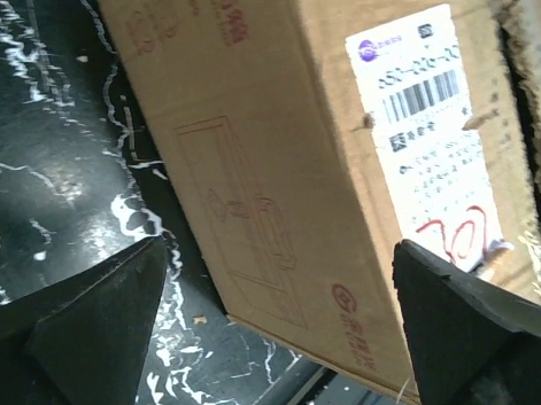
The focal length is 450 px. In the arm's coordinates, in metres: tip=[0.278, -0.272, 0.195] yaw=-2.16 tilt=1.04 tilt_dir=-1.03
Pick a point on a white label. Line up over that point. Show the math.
White label: pixel (408, 64)
Going straight down, the gripper lands at: (118, 224)
Error right in the picture ~ 0.056 m
Error up in the picture ~ 0.070 m
Picture right, in the arm's axes = (cos(yaw), sin(yaw)) = (cos(-2.16), sin(-2.16)) = (-0.556, -0.831)
Picture up, in the arm's axes = (-sin(yaw), cos(yaw)) = (0.831, -0.556)
Move = error right * picture right + error up * picture up = 0.056 * (-0.556, -0.831) + 0.070 * (0.831, -0.556) = (0.027, -0.085) m
New position = tip + move = (0.278, -0.272) + (0.027, -0.085) = (0.305, -0.357) m
Length of the move = sqrt(0.027**2 + (-0.085)**2) = 0.089 m
Lined up to begin with (within 0.02 m)? 0.089 >= 0.02, so no
